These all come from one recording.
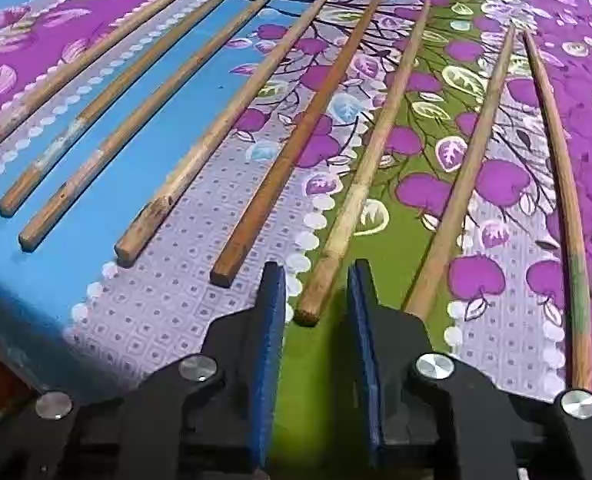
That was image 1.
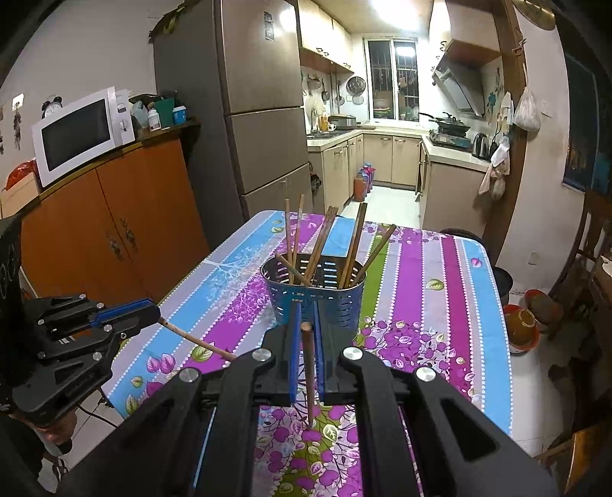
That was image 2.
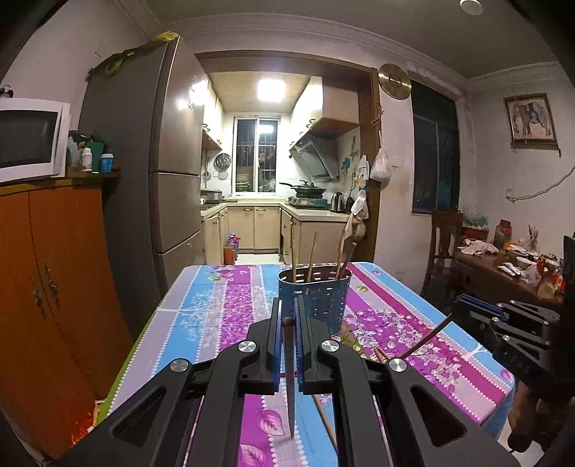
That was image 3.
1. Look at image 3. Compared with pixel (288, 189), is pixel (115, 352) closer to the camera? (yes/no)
Yes
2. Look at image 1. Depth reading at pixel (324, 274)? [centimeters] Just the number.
13.8
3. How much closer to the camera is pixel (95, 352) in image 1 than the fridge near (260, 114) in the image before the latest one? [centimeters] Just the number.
76.4
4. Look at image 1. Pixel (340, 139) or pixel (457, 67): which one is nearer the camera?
pixel (340, 139)
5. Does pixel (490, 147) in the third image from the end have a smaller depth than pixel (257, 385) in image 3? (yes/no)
No
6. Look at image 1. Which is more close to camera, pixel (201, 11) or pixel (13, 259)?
pixel (13, 259)
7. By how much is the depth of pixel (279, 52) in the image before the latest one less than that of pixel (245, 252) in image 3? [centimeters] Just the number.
258.9
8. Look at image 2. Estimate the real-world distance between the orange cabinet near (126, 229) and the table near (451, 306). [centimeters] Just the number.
106.4
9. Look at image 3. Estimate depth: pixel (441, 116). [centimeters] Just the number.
160.3
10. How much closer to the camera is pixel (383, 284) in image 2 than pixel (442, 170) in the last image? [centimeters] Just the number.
126.3
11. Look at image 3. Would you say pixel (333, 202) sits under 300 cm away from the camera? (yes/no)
Yes
